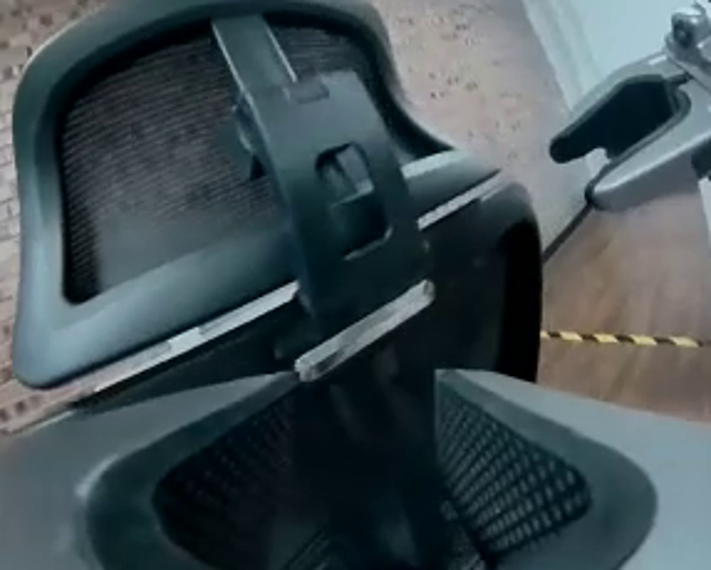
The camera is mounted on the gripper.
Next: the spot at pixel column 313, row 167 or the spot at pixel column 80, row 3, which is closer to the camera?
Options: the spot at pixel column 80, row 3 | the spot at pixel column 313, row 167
the spot at pixel column 313, row 167
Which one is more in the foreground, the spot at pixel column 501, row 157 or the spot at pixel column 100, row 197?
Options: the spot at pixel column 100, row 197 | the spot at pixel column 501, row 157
the spot at pixel column 100, row 197
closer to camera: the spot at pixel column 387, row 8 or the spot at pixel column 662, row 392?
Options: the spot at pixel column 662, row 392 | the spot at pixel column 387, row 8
the spot at pixel column 662, row 392
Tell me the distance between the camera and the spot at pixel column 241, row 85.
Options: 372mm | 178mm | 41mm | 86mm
178mm
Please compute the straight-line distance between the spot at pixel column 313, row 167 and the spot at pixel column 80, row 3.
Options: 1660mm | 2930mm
1660mm
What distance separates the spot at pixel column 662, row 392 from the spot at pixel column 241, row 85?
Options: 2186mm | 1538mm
1538mm
